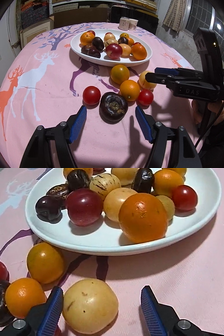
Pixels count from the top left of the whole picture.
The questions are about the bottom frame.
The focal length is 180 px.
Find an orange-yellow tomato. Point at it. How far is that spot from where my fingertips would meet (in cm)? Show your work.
Where the fingertips would meet: pixel (104, 293), depth ≈ 12.9 cm
Orange-yellow tomato: pixel (45, 263), depth ≈ 15.1 cm
Ahead = object depth - fingertip depth = 15.1 - 12.9 = 2.2 cm
Right of the fingertips ≈ -5.1 cm
Down from the fingertips ≈ -2.0 cm
Distance = sqrt(ahead^2 + right^2 + down^2) = sqrt(2.2^2 + (-5.1)^2 + (-2.0)^2) = 5.9 cm
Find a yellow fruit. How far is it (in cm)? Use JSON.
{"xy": [90, 305], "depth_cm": 11.5}
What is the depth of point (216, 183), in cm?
17.3
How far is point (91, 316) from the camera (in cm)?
11.3
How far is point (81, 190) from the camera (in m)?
0.18
